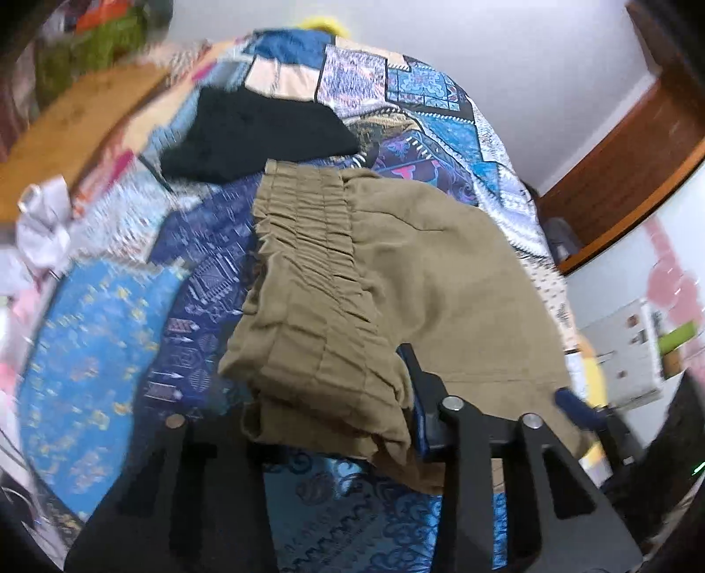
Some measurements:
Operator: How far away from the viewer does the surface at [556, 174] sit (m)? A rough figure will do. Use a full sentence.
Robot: The surface at [556, 174] sits 1.80 meters from the camera.
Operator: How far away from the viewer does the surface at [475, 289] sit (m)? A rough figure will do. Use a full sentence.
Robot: The surface at [475, 289] sits 0.16 meters from the camera.
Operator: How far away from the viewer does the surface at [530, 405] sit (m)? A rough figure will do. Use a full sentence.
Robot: The surface at [530, 405] sits 0.13 meters from the camera.
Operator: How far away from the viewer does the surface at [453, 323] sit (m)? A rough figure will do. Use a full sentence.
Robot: The surface at [453, 323] sits 0.14 meters from the camera.
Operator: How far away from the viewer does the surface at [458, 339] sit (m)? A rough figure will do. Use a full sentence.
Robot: The surface at [458, 339] sits 0.14 meters from the camera.
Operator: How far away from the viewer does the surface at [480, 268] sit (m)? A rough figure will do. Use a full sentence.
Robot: The surface at [480, 268] sits 0.17 meters from the camera.
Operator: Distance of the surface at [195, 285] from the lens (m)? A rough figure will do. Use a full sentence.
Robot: The scene depth at the surface at [195, 285] is 0.14 meters.
